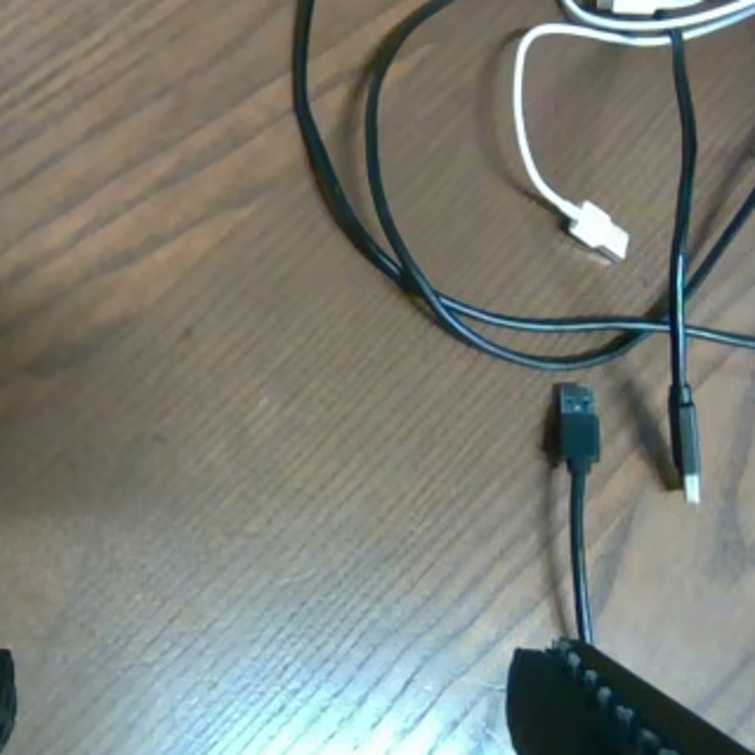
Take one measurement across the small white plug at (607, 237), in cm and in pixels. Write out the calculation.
Actual size ≈ 2.6 cm
Opposite edges: (576, 215), (626, 250)
Apparent size = sqrt((626 - 576)^2 + (250 - 215)^2) = 61 px
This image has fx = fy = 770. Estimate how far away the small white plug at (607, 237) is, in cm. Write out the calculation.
Distance from the camera = focal length * actual size / apparent size = 770 * 2.6 / 61 = 32.8 cm
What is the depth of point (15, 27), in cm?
27.9
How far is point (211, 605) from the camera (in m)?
0.25
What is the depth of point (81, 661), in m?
0.24
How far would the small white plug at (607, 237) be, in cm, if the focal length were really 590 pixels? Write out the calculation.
Distance from the camera = focal length * actual size / apparent size = 590 * 2.6 / 61 = 25.1 cm
